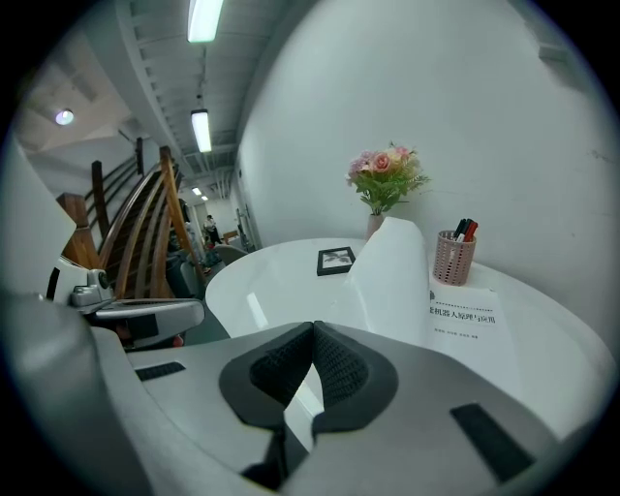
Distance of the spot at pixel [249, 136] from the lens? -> 1.55 meters
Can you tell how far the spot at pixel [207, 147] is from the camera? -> 1.92 meters
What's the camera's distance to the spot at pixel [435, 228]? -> 0.36 meters
